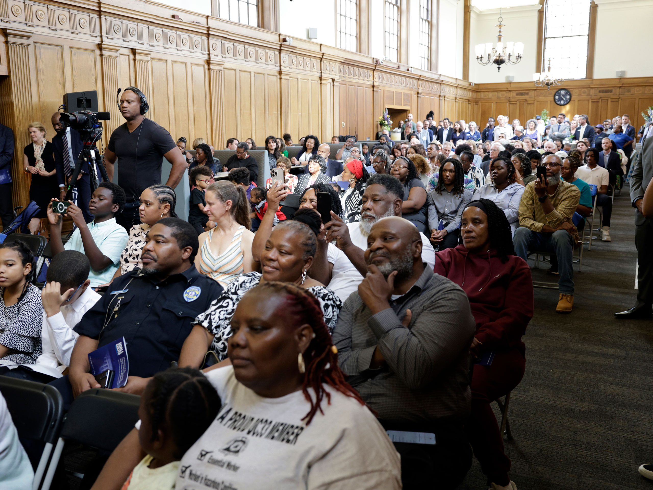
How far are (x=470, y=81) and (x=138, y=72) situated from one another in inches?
674

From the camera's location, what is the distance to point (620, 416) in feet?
9.00

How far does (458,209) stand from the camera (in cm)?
458

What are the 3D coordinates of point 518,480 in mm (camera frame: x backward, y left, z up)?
(-2243, -816, -1003)

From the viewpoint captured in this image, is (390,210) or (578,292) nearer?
(390,210)

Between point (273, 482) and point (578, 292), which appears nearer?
point (273, 482)

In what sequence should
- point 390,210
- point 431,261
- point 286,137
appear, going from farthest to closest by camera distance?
point 286,137
point 390,210
point 431,261

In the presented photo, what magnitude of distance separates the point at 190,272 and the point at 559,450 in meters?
1.87

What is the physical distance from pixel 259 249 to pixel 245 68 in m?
8.42

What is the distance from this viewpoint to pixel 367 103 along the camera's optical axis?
14759 millimetres

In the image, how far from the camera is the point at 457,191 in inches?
183

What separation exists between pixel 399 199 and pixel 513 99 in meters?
20.7

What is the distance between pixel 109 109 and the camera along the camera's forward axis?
306 inches

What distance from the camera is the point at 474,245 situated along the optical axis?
252 cm

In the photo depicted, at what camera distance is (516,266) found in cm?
241

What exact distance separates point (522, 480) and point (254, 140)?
945cm

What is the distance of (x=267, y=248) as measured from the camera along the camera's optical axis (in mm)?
2055

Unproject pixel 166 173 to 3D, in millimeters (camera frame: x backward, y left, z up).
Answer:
(-4883, 1488, 664)

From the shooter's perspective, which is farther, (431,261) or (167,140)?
(167,140)

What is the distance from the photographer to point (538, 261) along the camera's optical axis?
6.03m

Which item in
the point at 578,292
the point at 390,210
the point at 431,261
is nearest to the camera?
the point at 431,261

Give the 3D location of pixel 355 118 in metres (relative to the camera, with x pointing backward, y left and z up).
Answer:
(-14.26, -0.79, 3.43)

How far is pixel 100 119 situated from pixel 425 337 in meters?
3.79
